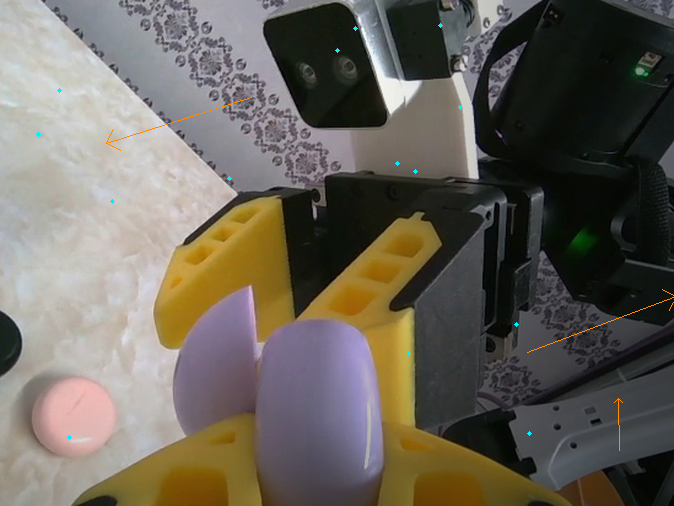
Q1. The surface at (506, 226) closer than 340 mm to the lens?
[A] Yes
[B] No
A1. A

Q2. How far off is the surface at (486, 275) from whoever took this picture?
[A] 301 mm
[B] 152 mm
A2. B

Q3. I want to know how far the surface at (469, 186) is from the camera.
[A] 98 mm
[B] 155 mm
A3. B

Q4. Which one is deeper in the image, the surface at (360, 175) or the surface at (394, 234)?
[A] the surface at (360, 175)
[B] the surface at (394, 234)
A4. A

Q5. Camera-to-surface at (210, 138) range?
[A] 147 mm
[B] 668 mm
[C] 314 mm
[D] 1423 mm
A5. B

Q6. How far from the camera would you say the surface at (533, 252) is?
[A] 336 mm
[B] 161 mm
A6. B

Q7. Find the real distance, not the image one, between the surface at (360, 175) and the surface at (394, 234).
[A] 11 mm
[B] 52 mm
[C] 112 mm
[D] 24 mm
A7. B

